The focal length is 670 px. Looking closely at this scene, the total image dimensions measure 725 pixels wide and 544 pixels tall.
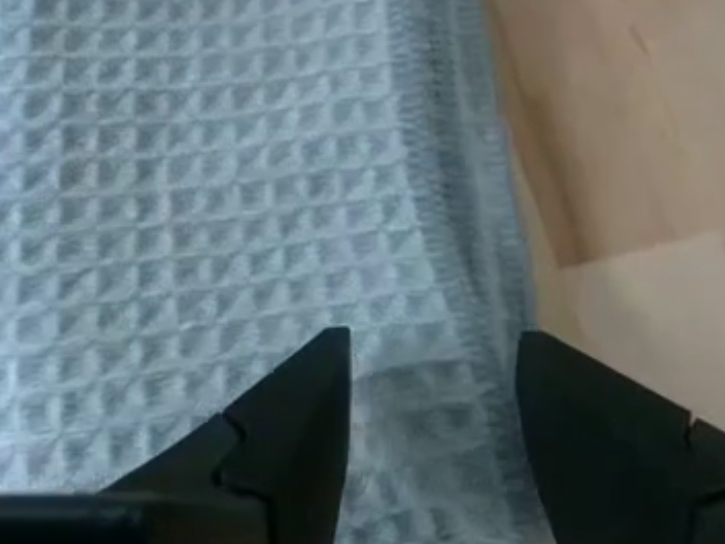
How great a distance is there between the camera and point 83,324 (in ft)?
0.400

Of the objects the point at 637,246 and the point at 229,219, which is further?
the point at 637,246

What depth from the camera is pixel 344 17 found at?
142mm

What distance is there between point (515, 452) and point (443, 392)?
1.6cm

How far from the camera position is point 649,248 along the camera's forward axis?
0.550 feet

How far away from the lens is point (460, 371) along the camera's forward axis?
11.7cm

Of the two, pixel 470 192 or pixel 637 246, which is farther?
pixel 637 246

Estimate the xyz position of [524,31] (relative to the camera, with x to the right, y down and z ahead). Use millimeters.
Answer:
(44, -66, 180)

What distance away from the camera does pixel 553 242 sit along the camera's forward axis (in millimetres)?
165

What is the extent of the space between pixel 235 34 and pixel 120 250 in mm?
54

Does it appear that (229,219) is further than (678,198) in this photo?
No

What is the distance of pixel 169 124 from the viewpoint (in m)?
0.135

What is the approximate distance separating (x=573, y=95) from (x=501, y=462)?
10.7 cm

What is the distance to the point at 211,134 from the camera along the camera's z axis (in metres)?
0.137

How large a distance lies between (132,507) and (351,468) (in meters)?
0.083

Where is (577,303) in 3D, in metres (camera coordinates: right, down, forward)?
(0.053, 0.008, 0.162)

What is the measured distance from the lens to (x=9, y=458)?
0.380ft

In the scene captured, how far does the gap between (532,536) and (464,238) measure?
5.4 cm

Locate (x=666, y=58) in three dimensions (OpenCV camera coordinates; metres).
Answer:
(0.085, -0.060, 0.182)

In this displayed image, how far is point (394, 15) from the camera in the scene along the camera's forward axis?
13.9 cm

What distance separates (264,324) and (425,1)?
78 millimetres
